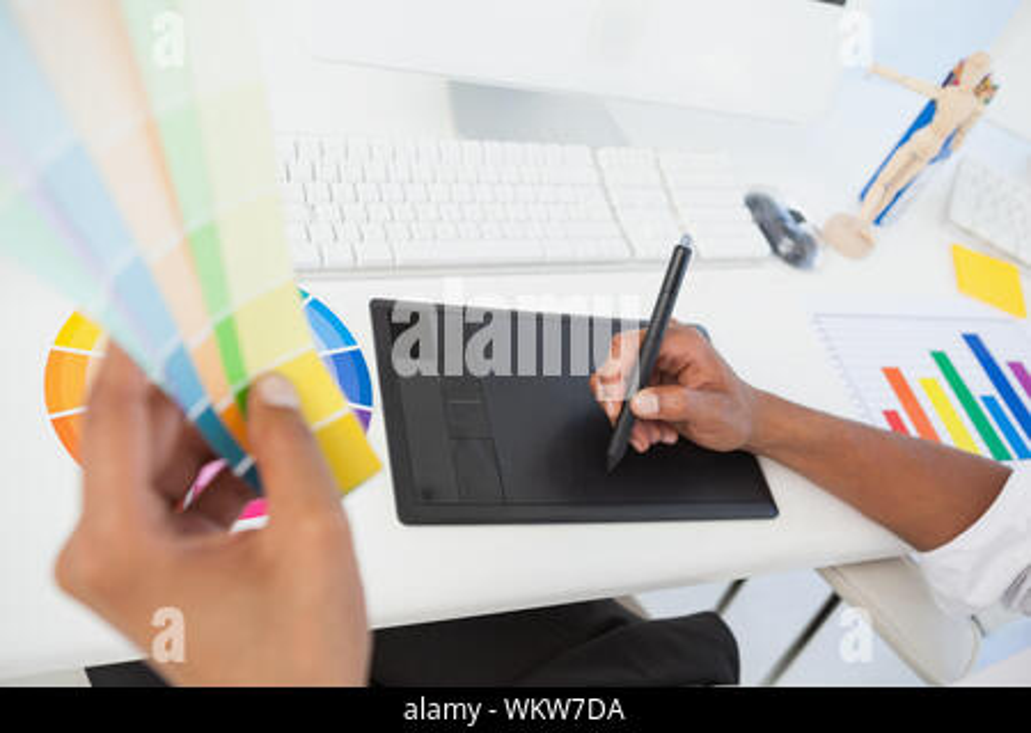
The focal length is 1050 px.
Prompt: What is the distance between the camera and the monitor stand (centimeters)?
Response: It's roughly 99.1 centimetres from the lens.

Prompt: Okay, and how long is the white keyboard near (505, 207) (centimeters)?
Response: I'd put the white keyboard near (505, 207) at 36.5 centimetres.

Prompt: Please, the length of the stylus pen (centimeters)?
Response: 15.4 centimetres end to end.

Prompt: How long is the graphics tablet at its longest point (centimeters)?
Response: Around 29.1 centimetres, longest side.

Prompt: What gripper opening do I need for the stylus pen (centimeters)?
Response: About 1.1 centimetres.

Prompt: What's the grasp width for the wooden mannequin figure (centimeters)?
Response: The wooden mannequin figure: about 9.9 centimetres.

